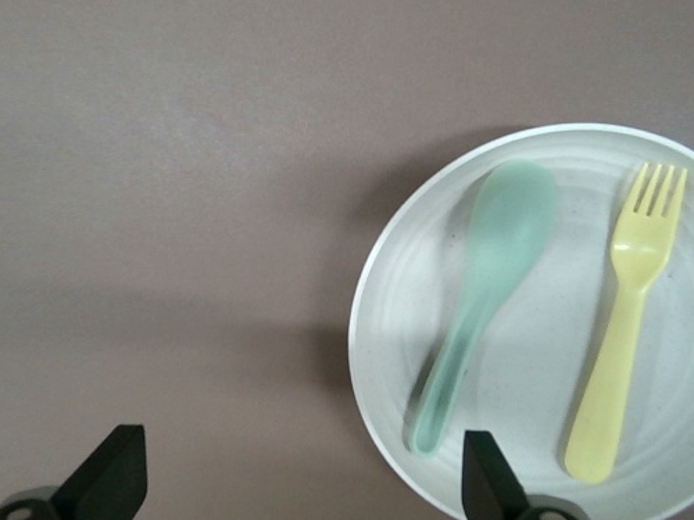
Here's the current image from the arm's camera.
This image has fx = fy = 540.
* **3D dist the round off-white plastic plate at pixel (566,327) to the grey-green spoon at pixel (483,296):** 5 cm
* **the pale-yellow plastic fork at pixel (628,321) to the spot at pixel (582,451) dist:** 7 cm
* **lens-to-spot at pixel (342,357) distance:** 27 cm
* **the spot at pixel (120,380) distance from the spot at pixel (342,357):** 12 cm
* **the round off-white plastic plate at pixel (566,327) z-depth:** 27 cm
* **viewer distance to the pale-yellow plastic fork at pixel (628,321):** 26 cm
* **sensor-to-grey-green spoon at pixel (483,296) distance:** 25 cm
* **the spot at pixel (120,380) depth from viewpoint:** 28 cm
